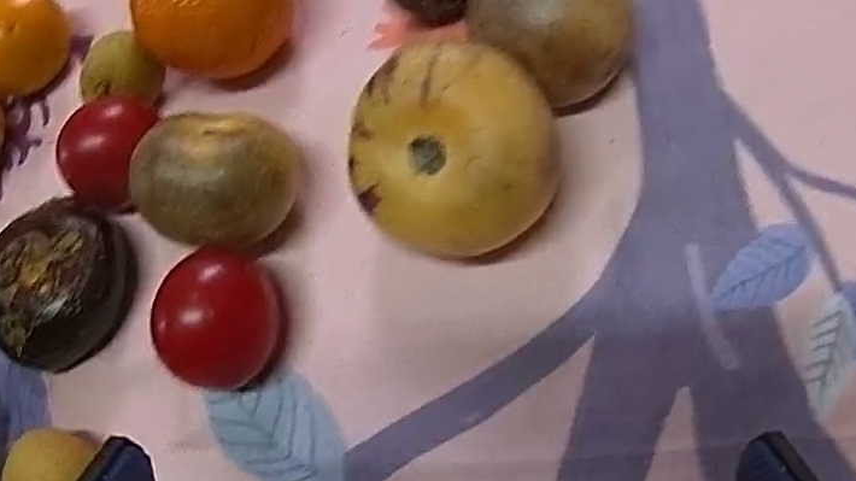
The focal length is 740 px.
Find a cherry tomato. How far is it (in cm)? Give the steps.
Position in the image: (215, 312)
Edge pixels: (158, 290), (276, 349)
Size in pixels = √((276 - 158)² + (349 - 290)²) = 132 px
Real size ≈ 3.0 cm
Depth = focal length × real size / size in pixels = 740 × 3.0 / 132 = 16.8 cm
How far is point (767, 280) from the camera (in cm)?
15.3
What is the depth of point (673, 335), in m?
0.154
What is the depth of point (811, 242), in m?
0.153
